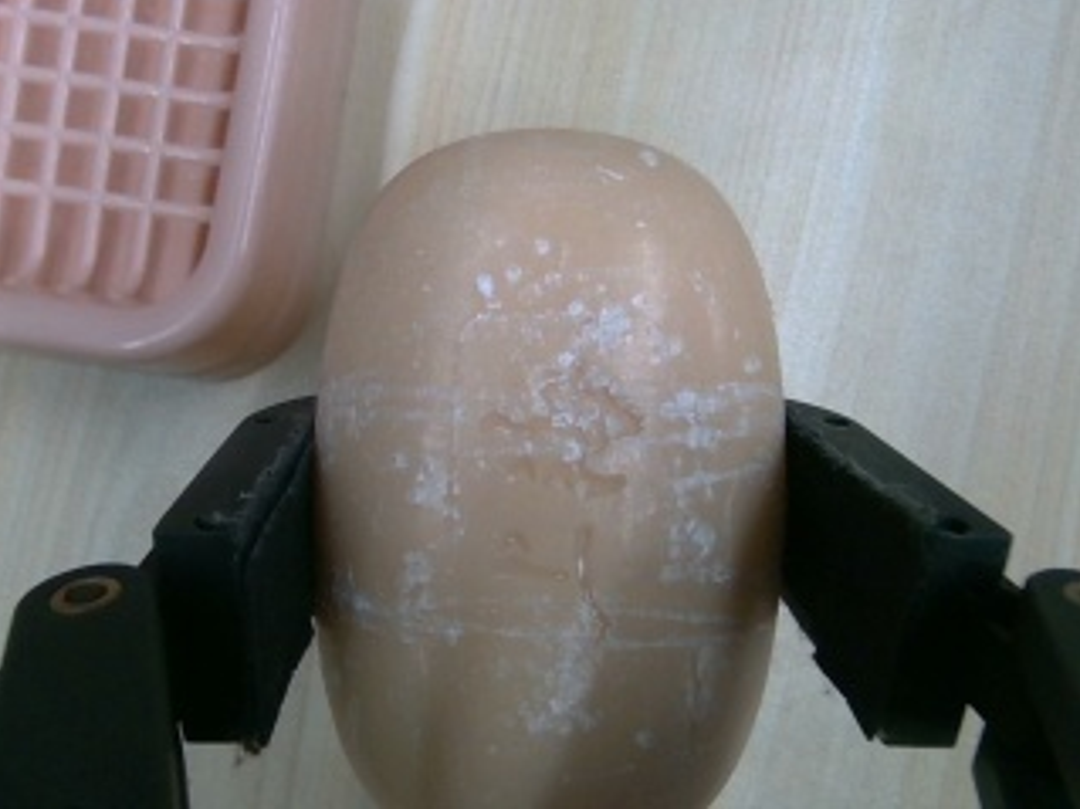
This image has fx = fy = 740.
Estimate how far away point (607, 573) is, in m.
0.07
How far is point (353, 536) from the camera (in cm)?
7.9
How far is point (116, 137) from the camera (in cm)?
12.4
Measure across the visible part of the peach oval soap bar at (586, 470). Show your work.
True size ≈ 5.1 cm
Edges: (319, 470), (780, 470)
Size in pixels = 780 - 319 = 461 px
